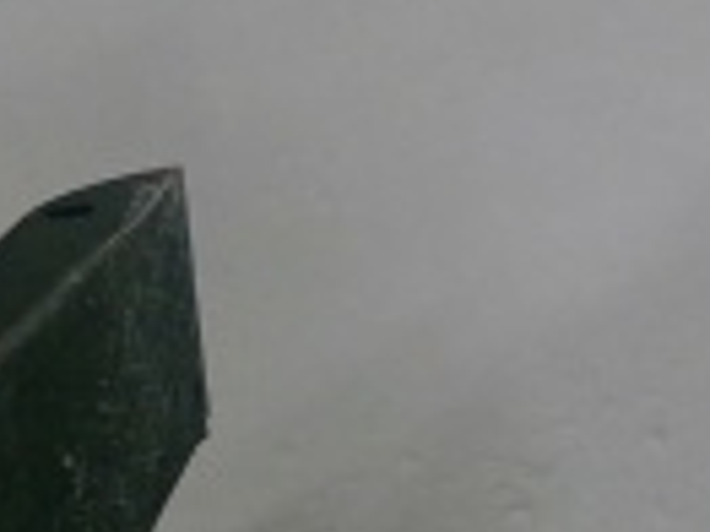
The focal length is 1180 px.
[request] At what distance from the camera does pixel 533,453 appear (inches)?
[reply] 5.7 inches
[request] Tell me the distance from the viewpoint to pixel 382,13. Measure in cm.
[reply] 17.5 centimetres
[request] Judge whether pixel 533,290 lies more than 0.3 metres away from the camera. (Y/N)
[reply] N
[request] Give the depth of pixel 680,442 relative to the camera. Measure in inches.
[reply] 5.7 inches
